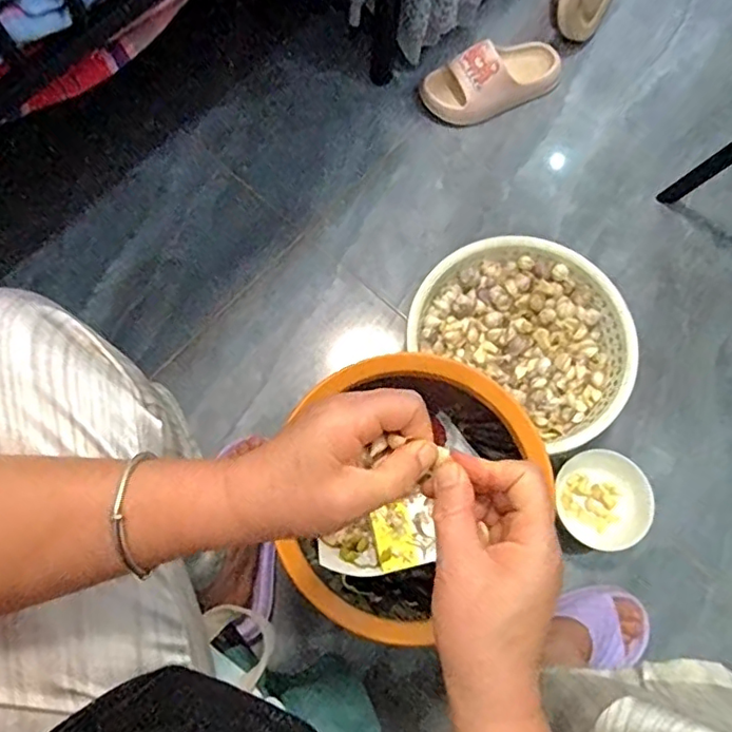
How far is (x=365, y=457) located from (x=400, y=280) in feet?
1.991

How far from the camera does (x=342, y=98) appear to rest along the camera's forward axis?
3.309 feet

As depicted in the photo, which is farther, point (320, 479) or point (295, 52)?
point (295, 52)

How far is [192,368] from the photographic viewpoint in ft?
2.905

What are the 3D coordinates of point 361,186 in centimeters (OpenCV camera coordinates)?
(-0.8, -28.7, 96.6)

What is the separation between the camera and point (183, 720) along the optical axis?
0.409 m

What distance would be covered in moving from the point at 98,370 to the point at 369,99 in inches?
30.00

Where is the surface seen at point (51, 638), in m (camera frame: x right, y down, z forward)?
(-0.199, 0.173, 0.383)

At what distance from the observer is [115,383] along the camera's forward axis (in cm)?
42.7

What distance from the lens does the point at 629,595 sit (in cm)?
76.2

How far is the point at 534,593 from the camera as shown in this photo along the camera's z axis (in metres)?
0.299

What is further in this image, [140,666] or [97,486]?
[140,666]

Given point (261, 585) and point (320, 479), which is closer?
point (320, 479)

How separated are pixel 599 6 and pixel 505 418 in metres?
0.821

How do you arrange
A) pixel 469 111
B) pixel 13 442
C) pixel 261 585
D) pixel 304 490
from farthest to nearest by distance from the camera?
pixel 469 111 → pixel 261 585 → pixel 13 442 → pixel 304 490

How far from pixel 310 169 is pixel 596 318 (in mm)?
505

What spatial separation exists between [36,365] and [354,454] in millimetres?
219

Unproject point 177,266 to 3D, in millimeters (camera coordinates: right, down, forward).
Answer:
(-290, -154, 932)

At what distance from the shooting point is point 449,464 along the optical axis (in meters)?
0.336

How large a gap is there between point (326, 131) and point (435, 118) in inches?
7.04

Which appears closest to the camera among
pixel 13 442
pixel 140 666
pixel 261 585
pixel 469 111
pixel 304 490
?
pixel 304 490

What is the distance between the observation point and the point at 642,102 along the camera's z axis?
39.62 inches

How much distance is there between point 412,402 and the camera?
335mm
